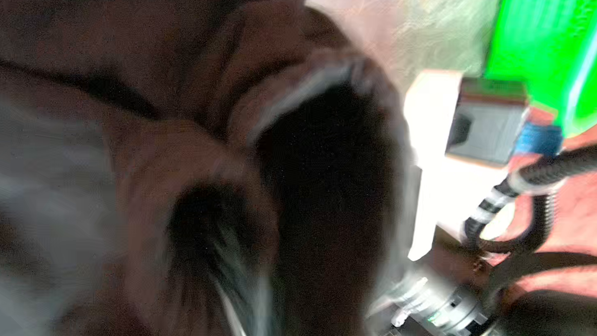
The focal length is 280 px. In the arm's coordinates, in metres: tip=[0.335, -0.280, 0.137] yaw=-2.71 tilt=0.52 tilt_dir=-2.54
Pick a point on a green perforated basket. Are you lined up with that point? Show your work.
Green perforated basket: at (579, 37)
Spot straight below the gripper: (179, 168)
Offset right in the picture ≈ 0.346 m
Offset up in the picture ≈ 0.081 m
Picture right, in the arm's axes = (cos(yaw), sin(yaw)) = (cos(-2.71), sin(-2.71)) = (-0.908, -0.418)
Picture up, in the arm's axes = (-sin(yaw), cos(yaw)) = (0.418, -0.908)
Move = offset right · picture right + offset up · picture up = 0.346 · (-0.908, -0.418) + 0.081 · (0.418, -0.908) = (-0.280, -0.218) m
New position = tip + move = (0.335, -0.280) + (-0.280, -0.218) = (0.055, -0.498) m
Length of the move = √((-0.280)² + (-0.218)²) = 0.355 m
Lined up (within 0.02 m)? 0.355 ≥ 0.02, so no
